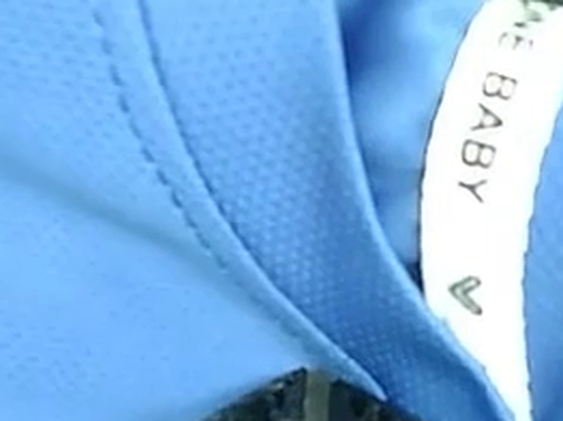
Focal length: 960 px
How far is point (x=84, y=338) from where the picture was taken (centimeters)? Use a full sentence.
Point (x=84, y=338) lies at roughly 12.6 cm from the camera.
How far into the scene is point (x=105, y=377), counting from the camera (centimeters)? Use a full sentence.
The camera is separated from point (x=105, y=377) by 12.7 cm.
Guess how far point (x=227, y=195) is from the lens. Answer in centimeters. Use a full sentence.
Seen from the camera, point (x=227, y=195) lies at a depth of 12.0 cm.
